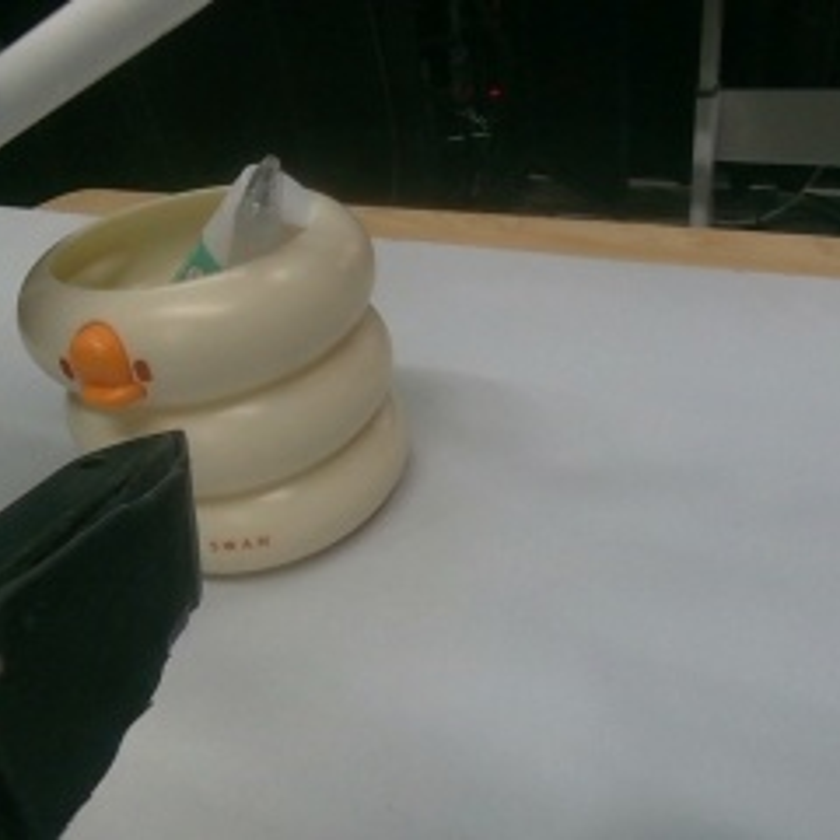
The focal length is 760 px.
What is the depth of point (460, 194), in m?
1.83
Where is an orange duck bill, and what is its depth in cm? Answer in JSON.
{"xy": [103, 369], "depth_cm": 18.7}
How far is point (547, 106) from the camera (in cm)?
186.9
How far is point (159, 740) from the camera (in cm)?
19.9
